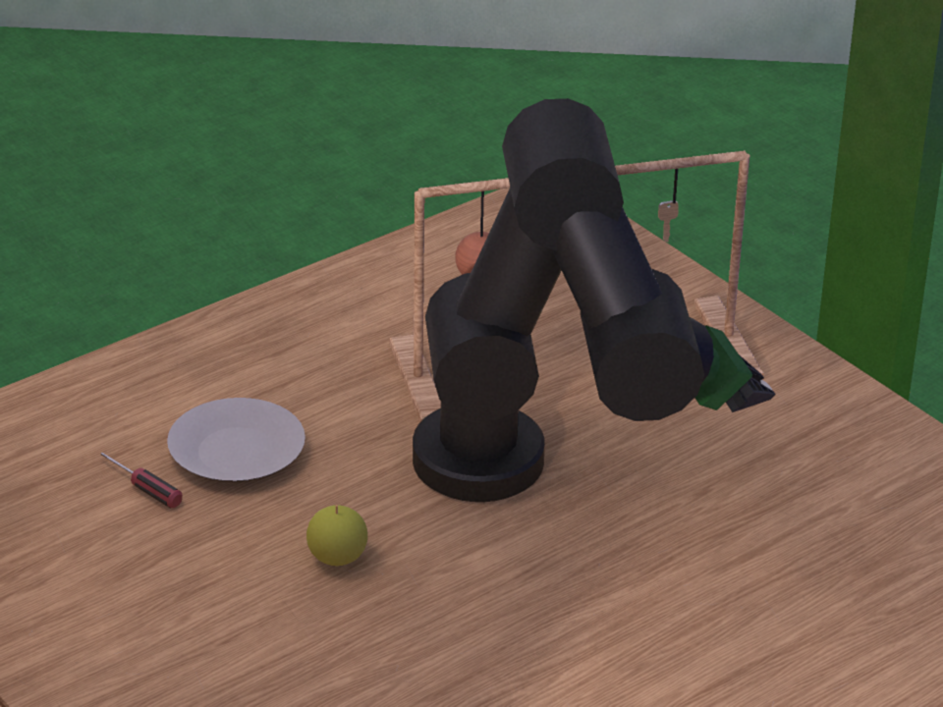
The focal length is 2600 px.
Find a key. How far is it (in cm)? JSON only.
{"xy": [667, 215], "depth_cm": 289.3}
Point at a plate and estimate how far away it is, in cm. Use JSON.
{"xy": [236, 439], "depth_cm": 284.3}
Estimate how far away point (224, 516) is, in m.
2.740
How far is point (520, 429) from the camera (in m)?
2.815
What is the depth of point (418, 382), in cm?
292.2
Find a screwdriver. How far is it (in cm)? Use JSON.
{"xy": [152, 485], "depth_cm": 274.8}
